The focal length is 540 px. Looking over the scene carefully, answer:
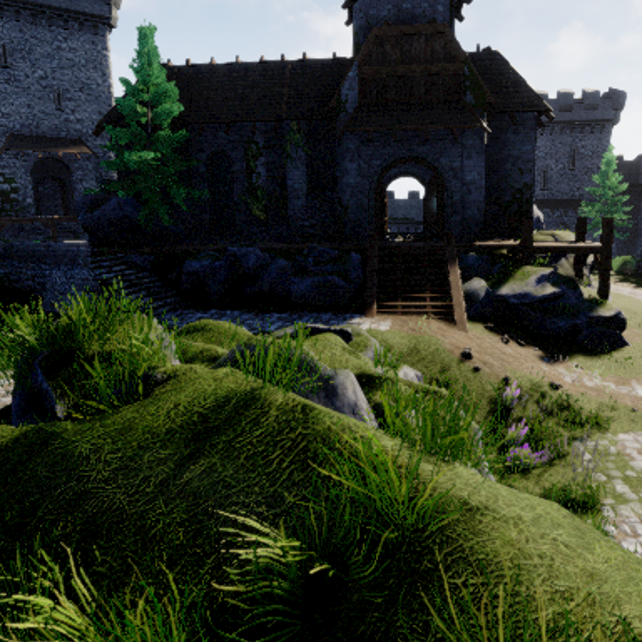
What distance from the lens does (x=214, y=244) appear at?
2493cm

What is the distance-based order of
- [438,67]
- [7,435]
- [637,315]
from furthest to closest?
[637,315], [438,67], [7,435]

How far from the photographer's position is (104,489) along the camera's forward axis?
4.14 metres

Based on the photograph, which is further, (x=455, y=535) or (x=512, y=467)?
(x=512, y=467)

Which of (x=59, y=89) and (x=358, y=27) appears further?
(x=59, y=89)

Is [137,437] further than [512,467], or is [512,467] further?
[512,467]

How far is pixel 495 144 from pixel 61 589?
84.8 ft

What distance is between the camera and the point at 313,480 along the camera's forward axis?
3.67 m

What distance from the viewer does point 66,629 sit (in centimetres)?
300

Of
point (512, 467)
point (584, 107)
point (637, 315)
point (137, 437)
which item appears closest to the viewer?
point (137, 437)

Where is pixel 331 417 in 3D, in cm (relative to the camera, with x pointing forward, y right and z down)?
(430, 9, 76)

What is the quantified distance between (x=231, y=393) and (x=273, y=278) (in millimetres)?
15555

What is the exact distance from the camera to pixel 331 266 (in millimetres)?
19972

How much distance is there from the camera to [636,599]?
10.1 feet

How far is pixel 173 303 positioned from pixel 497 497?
59.3 feet

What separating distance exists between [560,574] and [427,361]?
11925mm

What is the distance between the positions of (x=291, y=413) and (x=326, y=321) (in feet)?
42.3

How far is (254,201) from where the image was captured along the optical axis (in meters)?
26.9

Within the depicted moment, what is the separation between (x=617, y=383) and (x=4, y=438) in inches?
655

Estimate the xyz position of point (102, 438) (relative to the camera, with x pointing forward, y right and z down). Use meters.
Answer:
(4.58, -1.80, 0.97)

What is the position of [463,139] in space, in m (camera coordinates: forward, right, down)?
(22.36, 6.14, -7.79)

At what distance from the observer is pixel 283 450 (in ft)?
13.6

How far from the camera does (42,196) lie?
4650 centimetres
